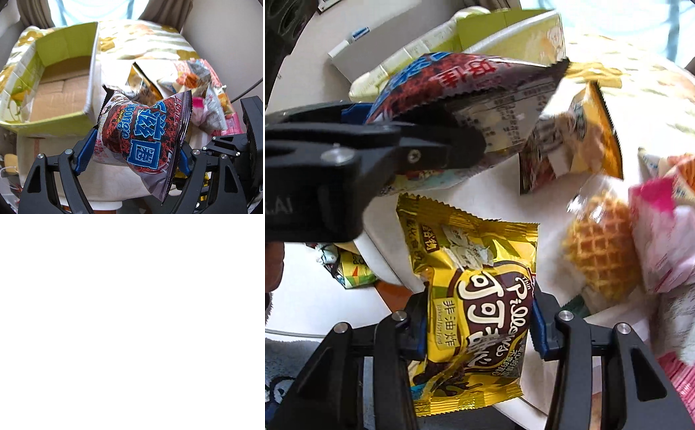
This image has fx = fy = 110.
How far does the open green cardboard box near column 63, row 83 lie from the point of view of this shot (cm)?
27.6

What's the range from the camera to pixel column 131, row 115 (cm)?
10.0

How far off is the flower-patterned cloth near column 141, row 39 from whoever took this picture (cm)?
77.2

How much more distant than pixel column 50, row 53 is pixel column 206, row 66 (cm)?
8.8

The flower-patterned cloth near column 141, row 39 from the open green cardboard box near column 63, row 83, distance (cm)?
76.0

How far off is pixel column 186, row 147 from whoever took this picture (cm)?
8.7

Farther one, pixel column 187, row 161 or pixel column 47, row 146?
pixel column 47, row 146

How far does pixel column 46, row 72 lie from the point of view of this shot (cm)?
28.8

